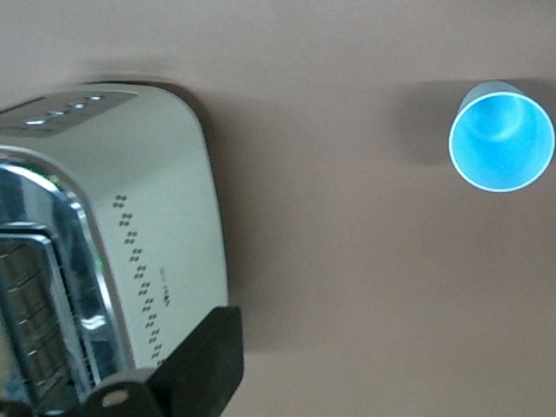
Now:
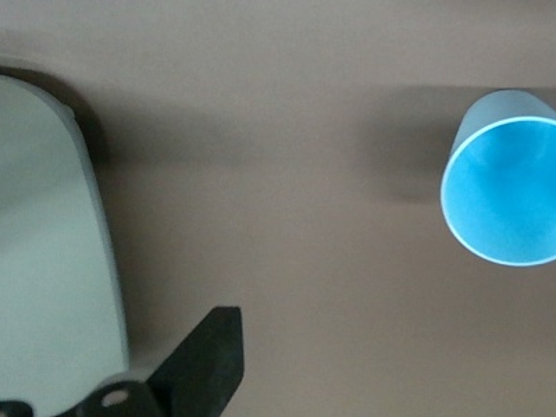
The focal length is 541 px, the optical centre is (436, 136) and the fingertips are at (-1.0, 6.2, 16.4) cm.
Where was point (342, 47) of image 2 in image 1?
[378, 58]
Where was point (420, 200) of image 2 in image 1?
[435, 162]
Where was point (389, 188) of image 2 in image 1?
[414, 154]
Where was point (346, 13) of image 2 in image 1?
[380, 34]
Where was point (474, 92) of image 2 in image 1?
[469, 84]
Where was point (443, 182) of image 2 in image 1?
[450, 143]
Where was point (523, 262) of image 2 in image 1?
[504, 188]
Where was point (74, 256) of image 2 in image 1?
[199, 208]
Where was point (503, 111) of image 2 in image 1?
[485, 91]
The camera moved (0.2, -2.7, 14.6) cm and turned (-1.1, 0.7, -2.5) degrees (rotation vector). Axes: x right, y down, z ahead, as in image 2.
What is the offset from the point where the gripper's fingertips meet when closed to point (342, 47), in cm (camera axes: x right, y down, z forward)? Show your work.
Match in image 1: (378, 58)
Lens distortion: small
Corrected for the turn = (378, 58) rotated by (1.1, -0.7, 2.5) degrees = (375, 45)
Parallax in x = 375 − 342 = 33 px
Pixels from centre = 375 − 436 = -61 px
Depth = (focal length × move right − pixels from centre × move ahead) / parallax = (541 × 0.2 − (-61) × 14.6) / 33 = (108.2 − (-890.6)) / 33 = 998.8 / 33 = 30.3 cm
Right of the camera = (x − centre x) × depth / focal length = (342 − 436) × 30.3 / 541 = -5.3 cm
Down from the camera = (y − centre y) × depth / focal length = (47 − 136) × 30.3 / 541 = -5.0 cm
Offset = (right, down, depth) − fingertips = (-5.3, -5.0, 30.3) − (-1.0, 6.2, 16.4) = (-4.3, -11.2, 13.9) cm
Would closing now pinch that exact spot? no
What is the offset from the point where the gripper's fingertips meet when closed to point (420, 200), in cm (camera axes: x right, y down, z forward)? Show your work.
Match in image 1: (435, 162)
Lens distortion: small
Corrected for the turn = (435, 162) rotated by (1.1, -0.7, 2.5) degrees = (427, 151)
Parallax in y = 151 − 200 = -49 px
Pixels from centre = 151 − 136 = 15 px
Depth = (focal length × move down − pixels from centre × move ahead) / parallax = (541 × (-2.7) − 15 × 14.6) / (-49) = (-1460.7 − 219) / (-49) = -1679.7 / (-49) = 34.3 cm
Right of the camera = (x − centre x) × depth / focal length = (420 − 436) × 34.3 / 541 = -1.0 cm
Down from the camera = (y − centre y) × depth / focal length = (200 − 136) × 34.3 / 541 = 4.1 cm
Offset = (right, down, depth) − fingertips = (-1.0, 4.1, 34.3) − (-1.0, 6.2, 16.4) = (0.0, -2.1, 17.9) cm
Would closing now pinch that exact spot? no
